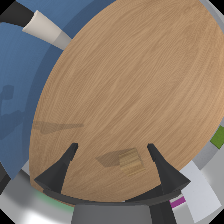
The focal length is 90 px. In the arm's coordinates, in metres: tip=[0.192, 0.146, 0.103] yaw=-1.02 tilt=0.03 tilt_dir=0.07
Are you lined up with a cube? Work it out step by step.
Cube: at (131, 162)
Where the gripper would land: (112, 120)
Gap right in the image ≈ 0.046 m
Gap up in the image ≈ -0.092 m
Image right, in the arm's axes = (cos(yaw), sin(yaw)) = (cos(-1.02), sin(-1.02)) = (0.523, -0.852)
Image up, in the arm's axes = (-sin(yaw), cos(yaw)) = (0.852, 0.523)
Move = gap right × image right + gap up × image up = 0.046 × (0.523, -0.852) + (-0.092) × (0.852, 0.523) = (-0.054, -0.087) m
New position = tip + move = (0.192, 0.146) + (-0.054, -0.087) = (0.138, 0.059) m
Length of the move = √((-0.054)² + (-0.087)²) = 0.102 m
Lined up (within 0.02 m)? 0.102 ≥ 0.02, so no
